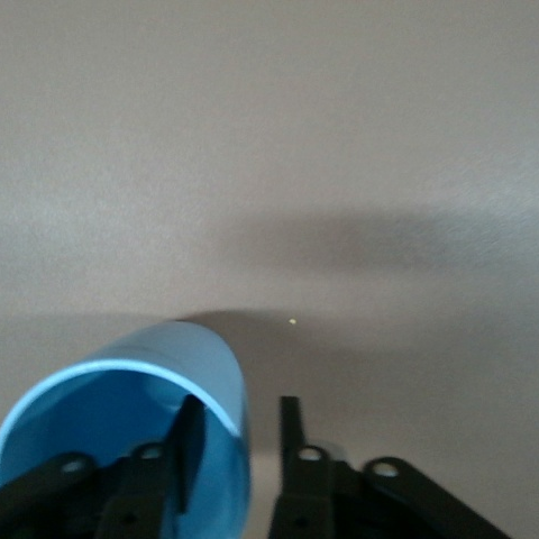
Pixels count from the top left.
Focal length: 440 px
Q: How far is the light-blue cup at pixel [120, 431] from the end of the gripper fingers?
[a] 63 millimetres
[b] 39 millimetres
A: a
